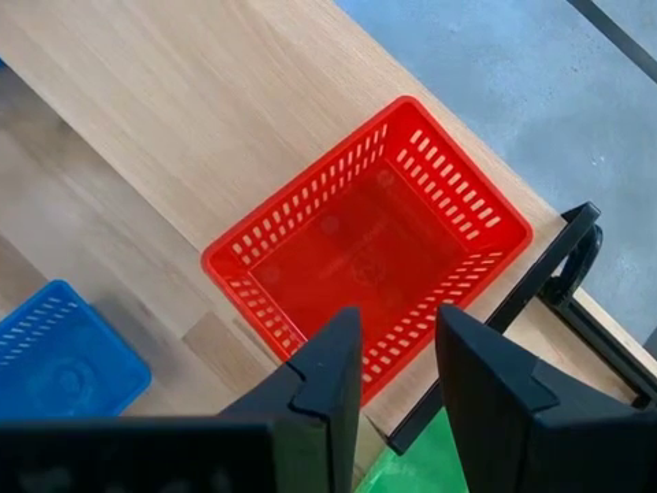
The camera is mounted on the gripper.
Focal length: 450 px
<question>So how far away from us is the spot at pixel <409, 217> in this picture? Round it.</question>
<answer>30 cm.</answer>
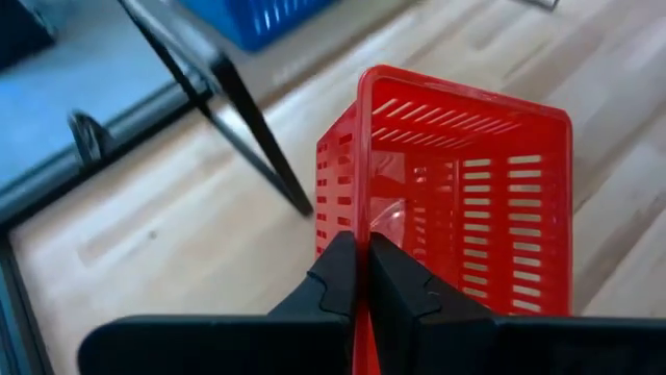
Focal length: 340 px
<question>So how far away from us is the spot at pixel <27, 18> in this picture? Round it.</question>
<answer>201 cm.</answer>
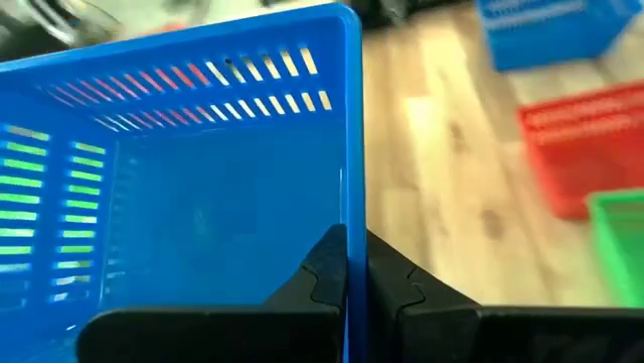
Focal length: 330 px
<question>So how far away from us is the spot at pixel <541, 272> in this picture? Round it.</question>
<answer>29 cm.</answer>
